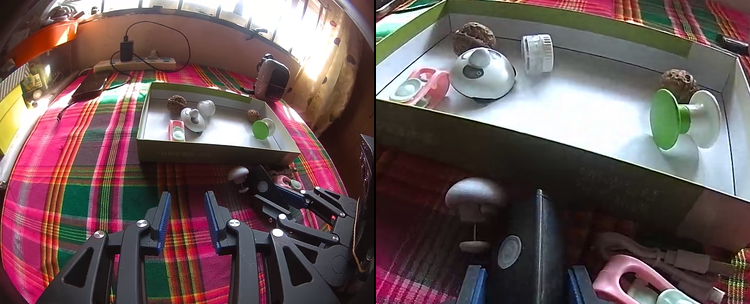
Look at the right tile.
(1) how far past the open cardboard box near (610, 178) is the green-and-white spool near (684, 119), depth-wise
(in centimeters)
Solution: 3.6 cm
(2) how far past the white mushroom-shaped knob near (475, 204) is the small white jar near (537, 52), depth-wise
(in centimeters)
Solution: 8.7 cm
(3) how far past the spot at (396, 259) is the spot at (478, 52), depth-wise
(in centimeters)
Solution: 7.1 cm
